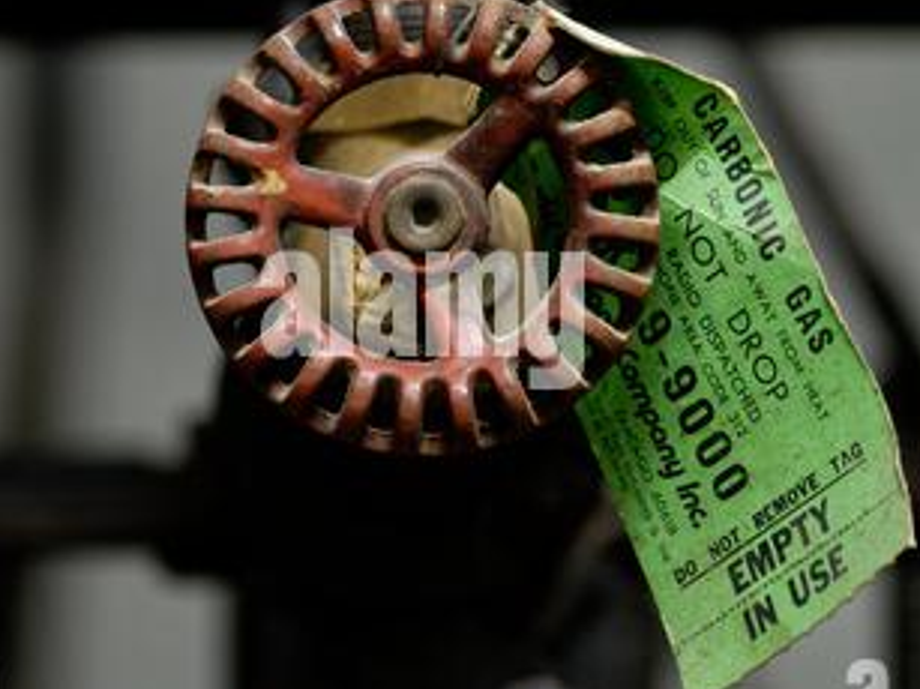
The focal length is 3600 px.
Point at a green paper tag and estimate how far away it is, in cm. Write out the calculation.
Location: (735, 402)
Endpoints: (687, 73), (771, 654)
Apparent span = √((771 − 687)² + (654 − 73)²) = 587 px
Physical span ≈ 10.0 cm
Depth = focal length × physical span ÷ apparent span = 3600 × 10.0 ÷ 587 = 61.3 cm
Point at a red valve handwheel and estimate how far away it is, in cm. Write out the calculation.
Location: (397, 223)
Endpoints: (301, 420), (540, 13)
Apparent span = √((540 − 301)² + (420 − 13)²) = 472 px
Physical span ≈ 7.7 cm
Depth = focal length × physical span ÷ apparent span = 3600 × 7.7 ÷ 472 = 58.7 cm
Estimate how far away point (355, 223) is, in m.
0.588
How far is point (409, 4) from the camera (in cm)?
59.6
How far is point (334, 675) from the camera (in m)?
0.729
